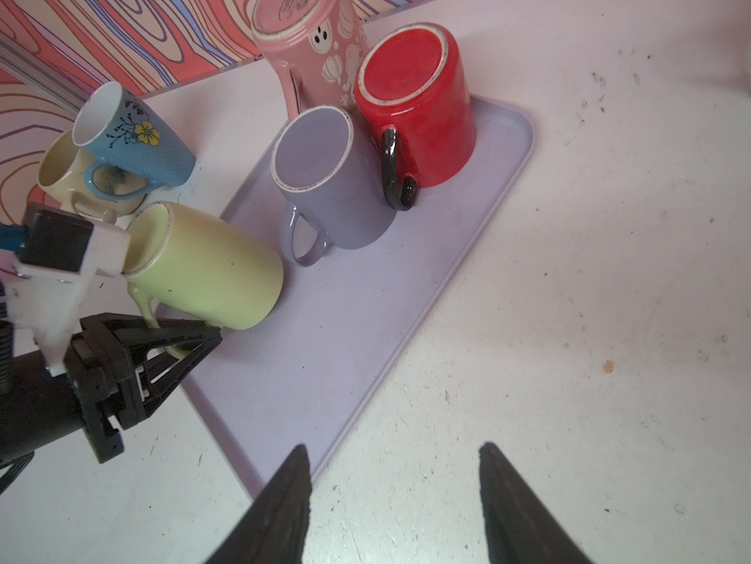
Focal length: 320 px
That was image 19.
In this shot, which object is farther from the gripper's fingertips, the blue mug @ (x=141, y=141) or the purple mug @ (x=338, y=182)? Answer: The blue mug
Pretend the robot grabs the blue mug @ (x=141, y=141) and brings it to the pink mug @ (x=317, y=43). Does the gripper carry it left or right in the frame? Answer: Right
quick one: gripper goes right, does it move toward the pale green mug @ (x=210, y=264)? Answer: Nope
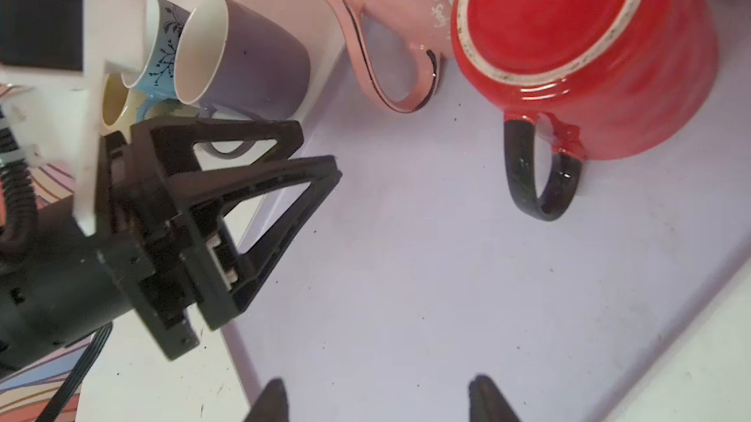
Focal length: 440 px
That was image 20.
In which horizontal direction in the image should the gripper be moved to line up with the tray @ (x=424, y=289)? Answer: Right
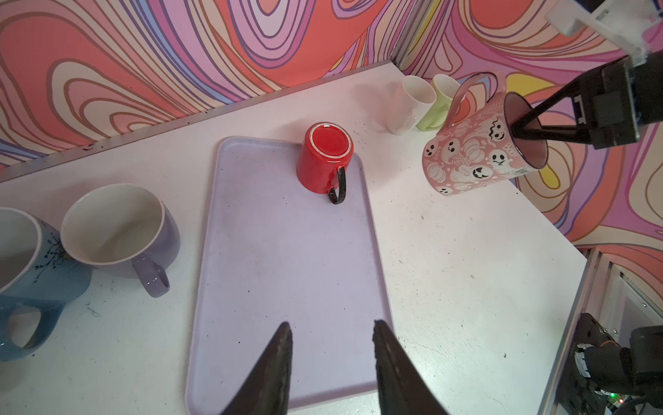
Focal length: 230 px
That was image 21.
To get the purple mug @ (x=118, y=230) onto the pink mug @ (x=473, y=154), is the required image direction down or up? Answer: Up
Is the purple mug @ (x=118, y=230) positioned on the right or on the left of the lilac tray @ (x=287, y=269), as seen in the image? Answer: Left
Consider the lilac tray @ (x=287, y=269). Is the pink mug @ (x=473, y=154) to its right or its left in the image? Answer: Right
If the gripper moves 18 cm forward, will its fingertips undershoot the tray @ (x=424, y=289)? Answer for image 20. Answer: Nope
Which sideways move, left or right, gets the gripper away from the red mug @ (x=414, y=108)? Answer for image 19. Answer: Left
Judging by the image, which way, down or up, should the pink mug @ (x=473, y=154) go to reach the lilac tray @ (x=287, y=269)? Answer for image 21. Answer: Down
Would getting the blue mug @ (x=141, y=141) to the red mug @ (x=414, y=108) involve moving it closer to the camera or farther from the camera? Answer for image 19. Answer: Closer
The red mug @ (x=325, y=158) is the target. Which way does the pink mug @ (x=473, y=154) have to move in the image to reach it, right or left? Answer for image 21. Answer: Left
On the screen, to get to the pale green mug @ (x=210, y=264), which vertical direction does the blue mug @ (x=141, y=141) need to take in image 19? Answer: Down
